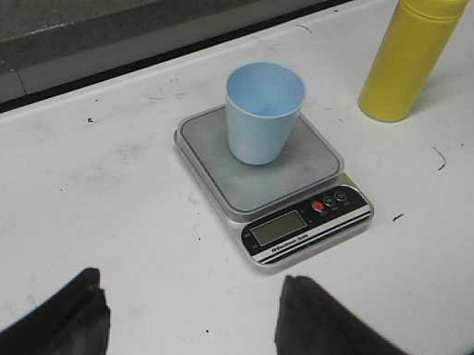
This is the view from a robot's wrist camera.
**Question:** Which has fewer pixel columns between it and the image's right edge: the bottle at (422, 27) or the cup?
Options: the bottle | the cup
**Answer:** the bottle

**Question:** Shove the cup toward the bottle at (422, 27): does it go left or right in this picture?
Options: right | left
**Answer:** right

